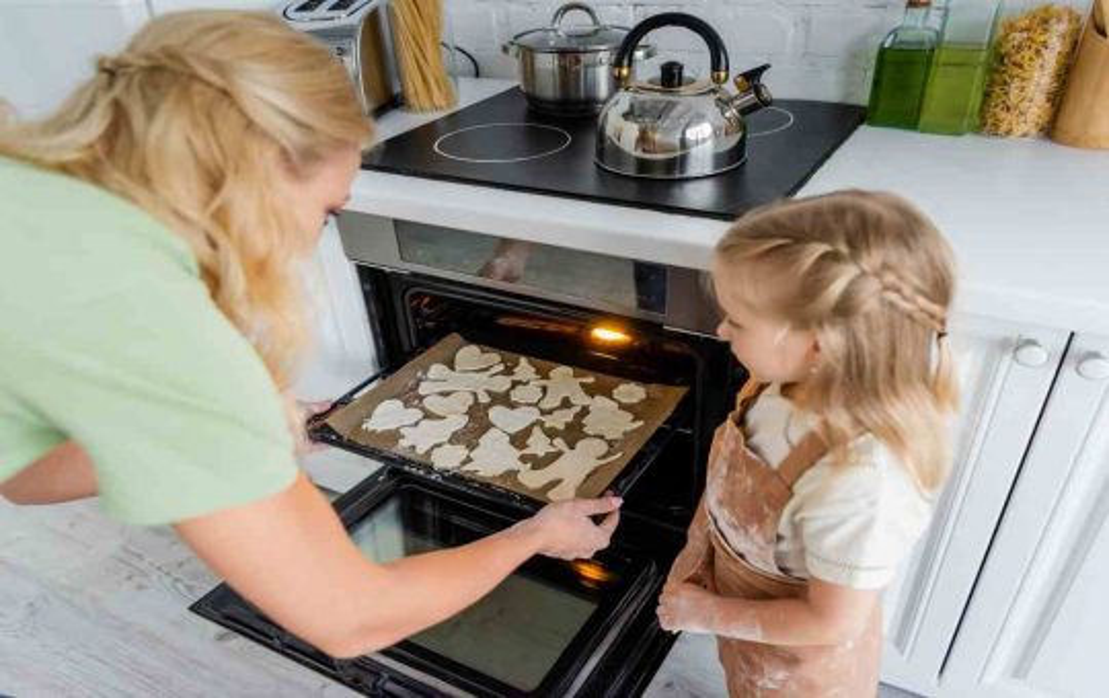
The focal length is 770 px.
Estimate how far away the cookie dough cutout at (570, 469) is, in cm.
121.3
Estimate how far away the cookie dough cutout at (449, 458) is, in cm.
126.1
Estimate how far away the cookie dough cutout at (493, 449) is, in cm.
126.0
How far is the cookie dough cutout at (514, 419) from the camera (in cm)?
133.7
